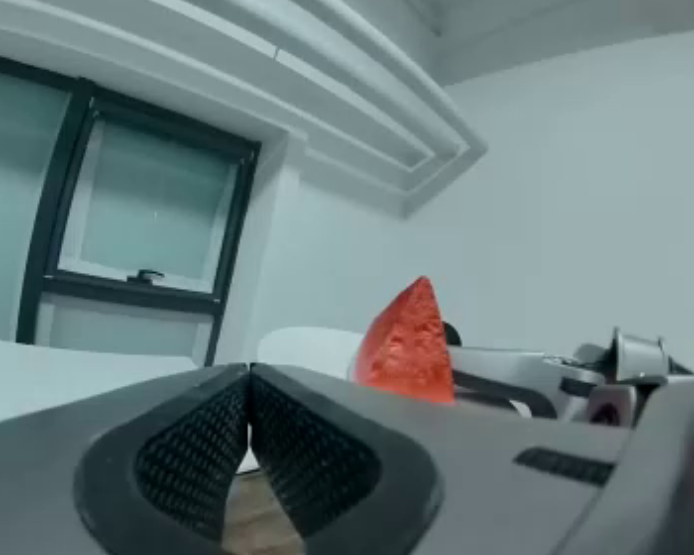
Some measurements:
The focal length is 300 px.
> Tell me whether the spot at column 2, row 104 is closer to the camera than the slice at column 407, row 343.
no
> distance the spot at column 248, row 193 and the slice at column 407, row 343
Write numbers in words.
one hundred forty-three centimetres
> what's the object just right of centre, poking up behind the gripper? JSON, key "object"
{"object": "red wedge-shaped piece, looks like a watermelon slice"}
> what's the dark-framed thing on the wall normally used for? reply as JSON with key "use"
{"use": "letting in light and air"}
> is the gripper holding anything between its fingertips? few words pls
No, nothing at the fingertips
